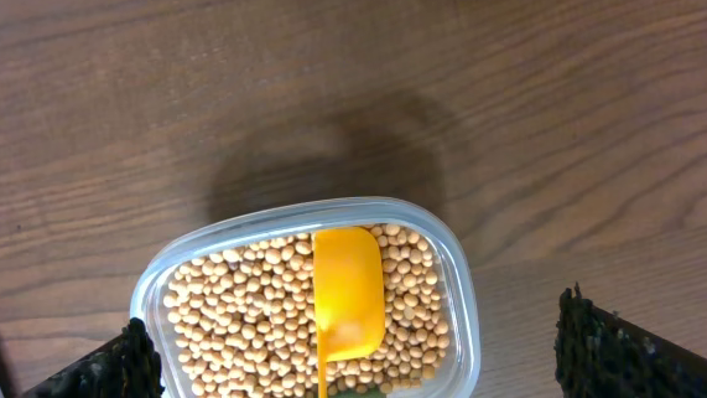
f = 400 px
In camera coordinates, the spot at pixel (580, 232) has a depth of 25.8cm.
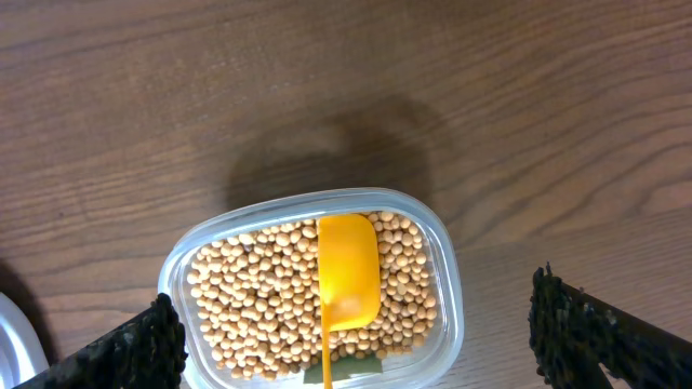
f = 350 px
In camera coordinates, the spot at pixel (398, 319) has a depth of 21.0cm.
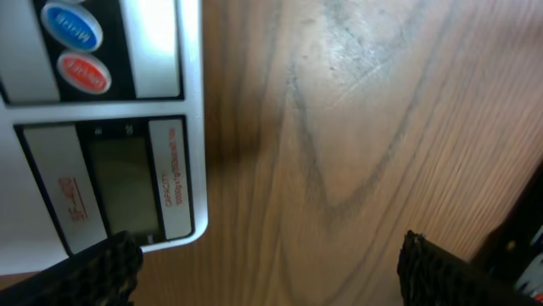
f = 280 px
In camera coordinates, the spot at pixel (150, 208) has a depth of 12.6cm.
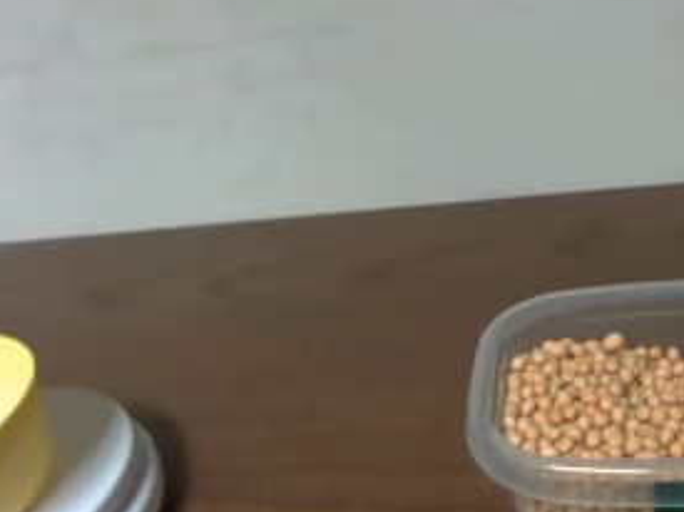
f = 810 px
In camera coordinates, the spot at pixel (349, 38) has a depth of 58.4cm.
